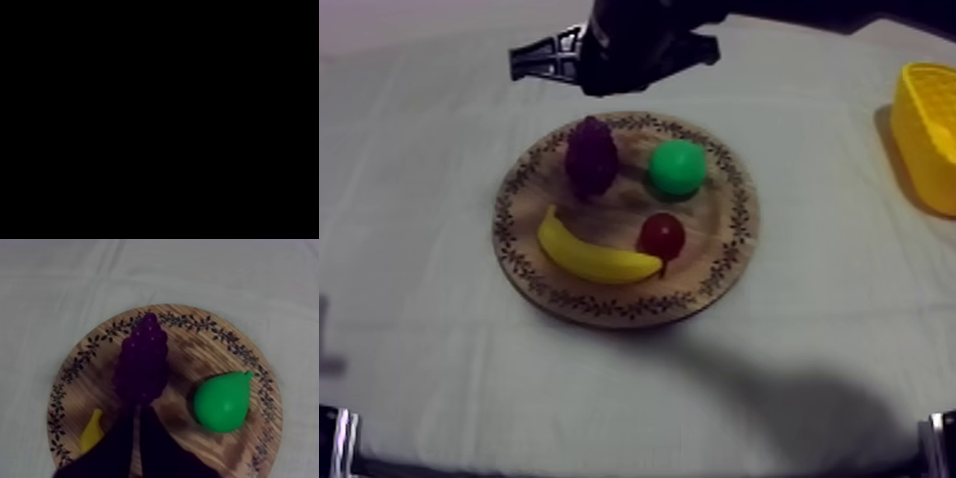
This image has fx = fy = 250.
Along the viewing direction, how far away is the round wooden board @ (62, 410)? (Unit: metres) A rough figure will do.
0.30m
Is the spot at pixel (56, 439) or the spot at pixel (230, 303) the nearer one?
the spot at pixel (56, 439)
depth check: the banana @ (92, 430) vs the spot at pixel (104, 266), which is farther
the spot at pixel (104, 266)
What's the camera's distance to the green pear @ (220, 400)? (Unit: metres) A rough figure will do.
0.25m
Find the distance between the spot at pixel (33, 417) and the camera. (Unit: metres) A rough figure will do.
0.31m
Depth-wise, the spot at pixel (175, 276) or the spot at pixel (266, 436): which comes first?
the spot at pixel (266, 436)
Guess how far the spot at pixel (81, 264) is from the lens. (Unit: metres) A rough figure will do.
0.36m
